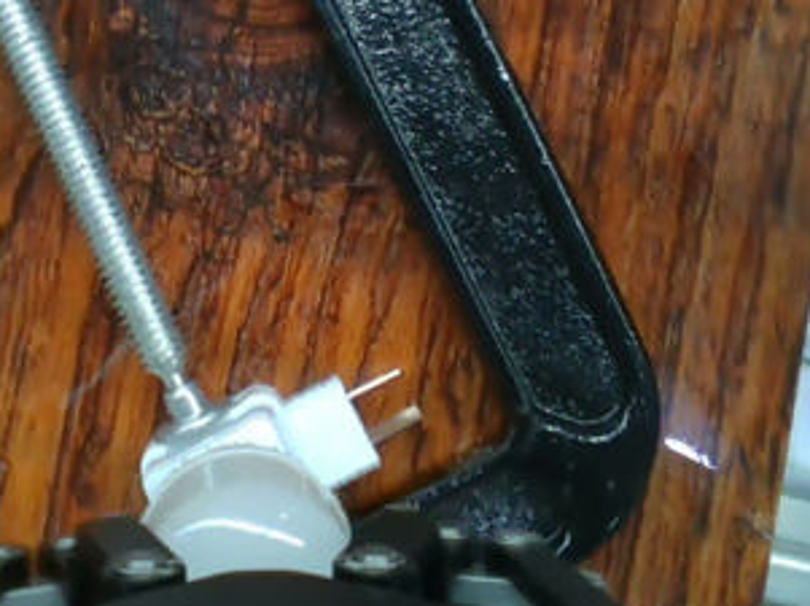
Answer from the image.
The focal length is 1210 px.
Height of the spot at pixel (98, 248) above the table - 0.020 meters
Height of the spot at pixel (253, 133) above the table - 0.000 meters
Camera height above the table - 0.366 meters
